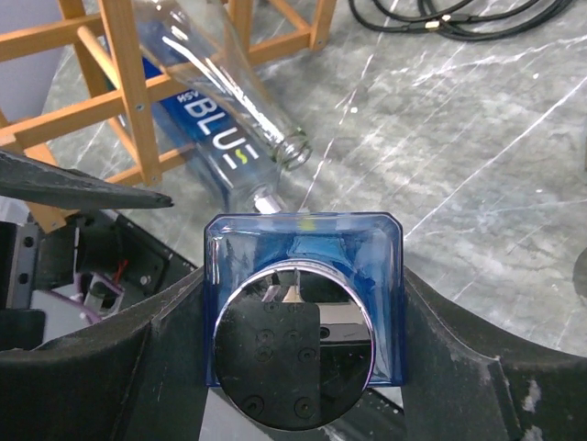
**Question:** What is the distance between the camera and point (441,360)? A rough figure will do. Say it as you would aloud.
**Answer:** Eight centimetres.

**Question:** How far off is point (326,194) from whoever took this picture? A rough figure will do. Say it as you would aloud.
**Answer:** Forty-four centimetres.

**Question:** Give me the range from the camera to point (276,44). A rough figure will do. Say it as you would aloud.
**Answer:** Forty-one centimetres.

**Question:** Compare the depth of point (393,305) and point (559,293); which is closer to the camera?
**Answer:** Point (393,305).

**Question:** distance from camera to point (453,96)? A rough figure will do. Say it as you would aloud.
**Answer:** Thirty-eight centimetres.

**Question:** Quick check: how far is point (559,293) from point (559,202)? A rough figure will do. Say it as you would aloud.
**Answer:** Eight centimetres.

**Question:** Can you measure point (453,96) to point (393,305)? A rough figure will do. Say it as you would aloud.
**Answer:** Thirty-three centimetres.

